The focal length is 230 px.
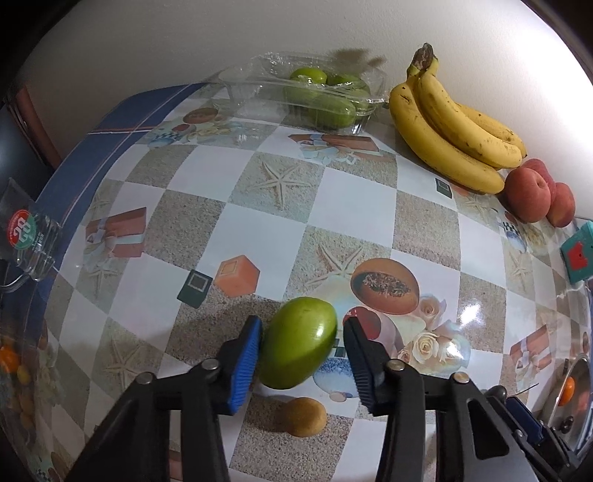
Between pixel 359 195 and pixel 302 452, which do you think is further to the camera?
pixel 359 195

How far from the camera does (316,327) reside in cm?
10.4

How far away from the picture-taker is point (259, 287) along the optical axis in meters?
0.148

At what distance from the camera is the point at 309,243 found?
0.161 metres

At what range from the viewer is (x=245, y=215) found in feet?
0.548

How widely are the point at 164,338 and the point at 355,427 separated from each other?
14.0cm

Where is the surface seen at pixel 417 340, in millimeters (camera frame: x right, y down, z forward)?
(81, 54, 136)

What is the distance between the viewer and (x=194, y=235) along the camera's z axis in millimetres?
160

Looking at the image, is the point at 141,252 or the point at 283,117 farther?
the point at 283,117

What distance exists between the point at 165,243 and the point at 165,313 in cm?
5.5

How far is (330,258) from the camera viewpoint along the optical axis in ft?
0.515

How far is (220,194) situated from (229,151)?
0.055 m

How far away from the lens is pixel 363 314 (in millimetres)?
143

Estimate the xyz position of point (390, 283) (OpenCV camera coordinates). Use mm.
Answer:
(63, 16, 151)

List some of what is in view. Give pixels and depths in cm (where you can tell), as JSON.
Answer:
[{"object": "small tan fruit", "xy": [305, 417], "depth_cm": 9.9}, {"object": "glass mug", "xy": [26, 237]}, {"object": "green oval fruit", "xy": [296, 346], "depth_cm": 10.0}]

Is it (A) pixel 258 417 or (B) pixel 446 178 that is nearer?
(A) pixel 258 417

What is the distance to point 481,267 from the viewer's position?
156 millimetres

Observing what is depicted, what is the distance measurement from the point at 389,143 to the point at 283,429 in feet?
0.926
